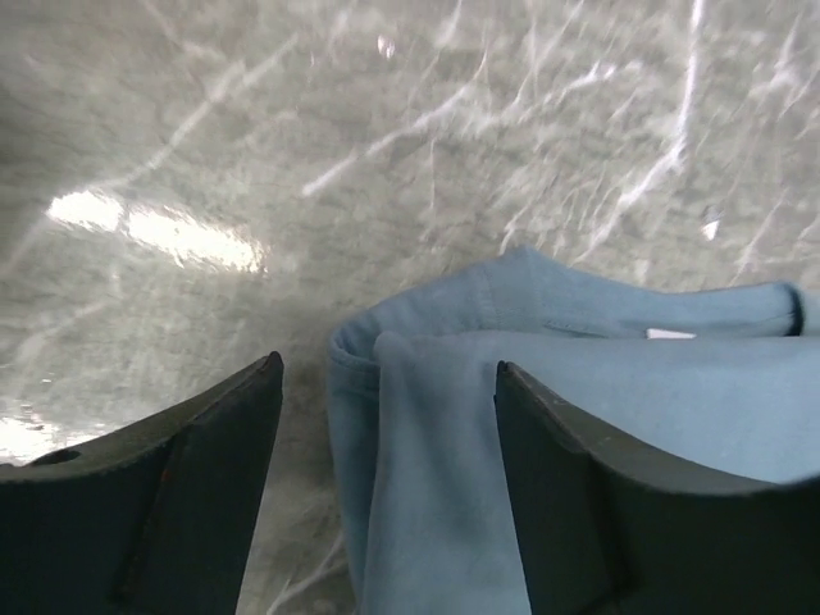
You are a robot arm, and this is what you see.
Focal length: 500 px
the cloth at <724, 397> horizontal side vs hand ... right
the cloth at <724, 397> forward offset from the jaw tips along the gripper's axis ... 0.8 in
